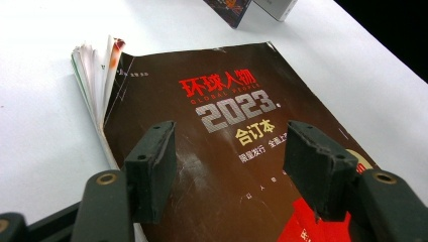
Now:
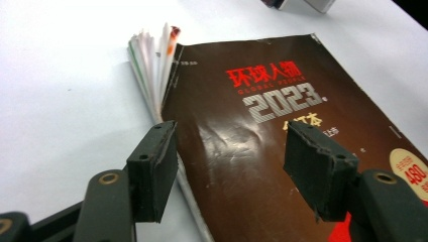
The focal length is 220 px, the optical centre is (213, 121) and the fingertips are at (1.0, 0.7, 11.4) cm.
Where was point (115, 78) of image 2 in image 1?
[58, 91]
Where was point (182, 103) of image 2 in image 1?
[129, 116]
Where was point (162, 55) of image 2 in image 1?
[105, 68]
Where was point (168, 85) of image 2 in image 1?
[112, 98]
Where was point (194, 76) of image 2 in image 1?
[144, 87]
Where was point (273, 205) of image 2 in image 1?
[222, 214]
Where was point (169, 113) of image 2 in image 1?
[113, 127]
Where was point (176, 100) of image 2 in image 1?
[122, 113]
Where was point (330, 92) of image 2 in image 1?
[284, 98]
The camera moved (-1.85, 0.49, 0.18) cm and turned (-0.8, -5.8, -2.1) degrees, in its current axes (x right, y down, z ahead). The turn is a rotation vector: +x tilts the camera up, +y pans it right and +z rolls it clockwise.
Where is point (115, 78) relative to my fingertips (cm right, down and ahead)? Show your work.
In image 1: (58, 91)
Lens distortion: small
Without the rotation = (58, 91) rotated by (0.8, 5.8, 2.1) degrees = (90, 85)
Disparity in x = 90 − 115 = -25 px
Pixels from centre = 90 − 213 = -123 px
Depth = (focal length × move right − pixels from centre × move ahead) ÷ disparity = (220 × (-1.85) − (-123) × 0.18) ÷ (-25) = (-407 − (-22.14)) ÷ (-25) = -384.86 ÷ (-25) = 15.4 cm
Right of the camera = (x − centre x) × depth ÷ focal length = (115 − 213) × 15.4 ÷ 220 = -6.9 cm
Down from the camera = (y − centre y) × depth ÷ focal length = (78 − 121) × 15.4 ÷ 220 = -3.0 cm
From the fingertips = (right, down, depth) − fingertips = (-6.9, -3.0, 15.4) − (1.0, 0.7, 11.4) = (-7.9, -3.7, 4.0) cm
Is that point where the fingertips would close? no
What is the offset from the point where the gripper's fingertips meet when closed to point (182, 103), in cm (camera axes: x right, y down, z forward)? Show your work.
In image 1: (129, 116)
Lens distortion: small
Without the rotation = (129, 116) rotated by (0.8, 5.8, 2.1) degrees = (154, 111)
Disparity in x = 154 − 182 = -28 px
Pixels from centre = 154 − 213 = -59 px
Depth = (focal length × move right − pixels from centre × move ahead) ÷ disparity = (220 × (-1.85) − (-59) × 0.18) ÷ (-28) = (-407 − (-10.62)) ÷ (-28) = -396.38 ÷ (-28) = 14.2 cm
Right of the camera = (x − centre x) × depth ÷ focal length = (182 − 213) × 14.2 ÷ 220 = -2.0 cm
Down from the camera = (y − centre y) × depth ÷ focal length = (103 − 121) × 14.2 ÷ 220 = -1.2 cm
From the fingertips = (right, down, depth) − fingertips = (-2.0, -1.2, 14.2) − (1.0, 0.7, 11.4) = (-3.0, -1.9, 2.8) cm
Is that point where the fingertips would close? no
